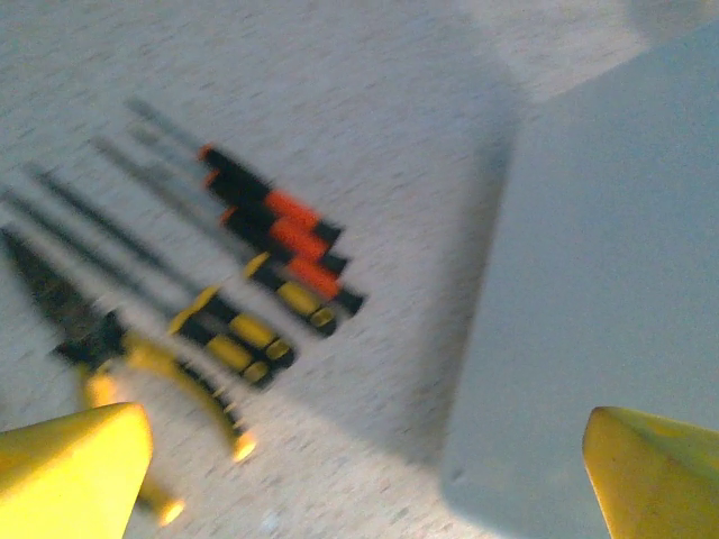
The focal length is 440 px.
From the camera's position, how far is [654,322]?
0.166 meters

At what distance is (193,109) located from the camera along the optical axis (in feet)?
0.870

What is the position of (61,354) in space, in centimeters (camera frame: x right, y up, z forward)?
(-14.3, -4.1, 20.8)

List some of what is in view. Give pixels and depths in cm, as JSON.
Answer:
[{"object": "pliers", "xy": [112, 348], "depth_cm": 20.8}]

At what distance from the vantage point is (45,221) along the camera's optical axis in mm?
224

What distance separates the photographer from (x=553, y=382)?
0.629ft

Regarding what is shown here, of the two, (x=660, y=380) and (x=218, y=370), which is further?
(x=218, y=370)

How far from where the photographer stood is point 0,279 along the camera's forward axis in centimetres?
21.2

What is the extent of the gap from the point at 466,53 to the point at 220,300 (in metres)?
0.274

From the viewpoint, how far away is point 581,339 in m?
0.188

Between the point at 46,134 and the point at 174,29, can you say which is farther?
the point at 174,29

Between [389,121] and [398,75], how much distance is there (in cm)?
4.2

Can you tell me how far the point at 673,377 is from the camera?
149 mm

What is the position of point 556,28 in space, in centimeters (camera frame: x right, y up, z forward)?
(17.8, 21.7, 39.1)

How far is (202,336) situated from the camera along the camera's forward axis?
8.77 inches

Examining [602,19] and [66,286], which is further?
[602,19]

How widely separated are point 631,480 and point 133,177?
25.8cm

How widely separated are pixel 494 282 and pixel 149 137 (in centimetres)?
21.5
